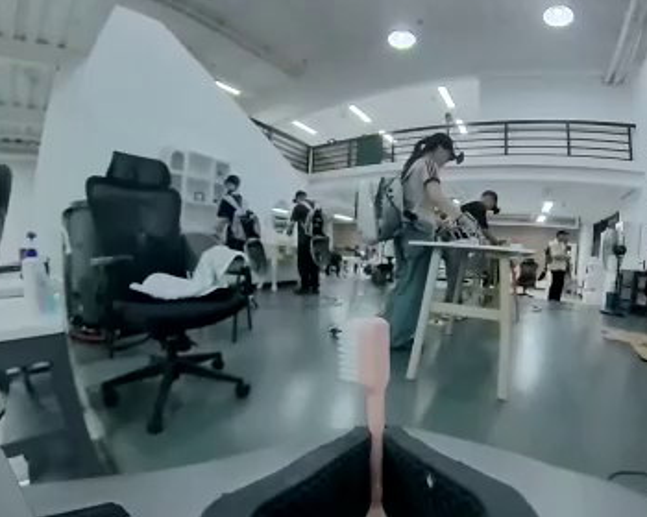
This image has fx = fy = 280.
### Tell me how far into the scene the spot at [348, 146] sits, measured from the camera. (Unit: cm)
677.3 centimetres

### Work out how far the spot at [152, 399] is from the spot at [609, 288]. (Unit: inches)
226.6 inches

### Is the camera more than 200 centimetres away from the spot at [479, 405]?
no

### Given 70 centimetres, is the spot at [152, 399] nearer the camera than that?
no

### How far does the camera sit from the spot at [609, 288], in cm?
309.7 centimetres

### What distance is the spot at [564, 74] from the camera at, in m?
3.785 metres

